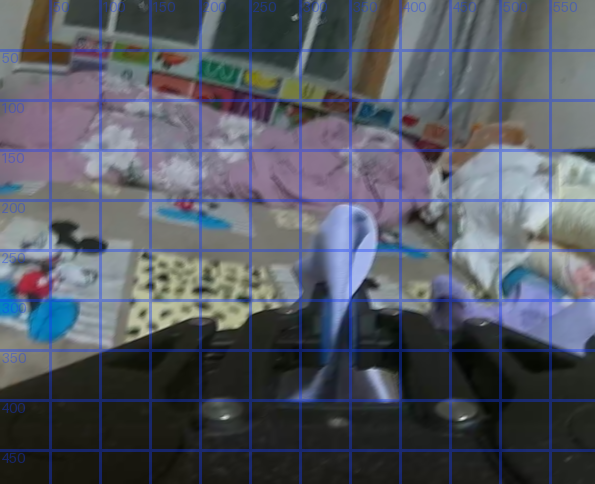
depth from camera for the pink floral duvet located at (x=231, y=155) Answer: 122 cm
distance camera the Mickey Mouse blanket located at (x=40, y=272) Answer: 58 cm
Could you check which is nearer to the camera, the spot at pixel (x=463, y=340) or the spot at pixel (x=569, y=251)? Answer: the spot at pixel (x=463, y=340)
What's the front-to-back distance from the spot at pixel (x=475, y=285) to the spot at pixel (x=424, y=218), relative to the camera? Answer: 37 cm
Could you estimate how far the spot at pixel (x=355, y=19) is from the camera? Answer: 149 cm
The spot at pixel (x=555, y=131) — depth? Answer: 144 cm
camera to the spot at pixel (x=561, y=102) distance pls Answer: 140 cm
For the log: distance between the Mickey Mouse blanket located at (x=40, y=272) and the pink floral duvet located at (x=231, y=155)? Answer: 76 cm
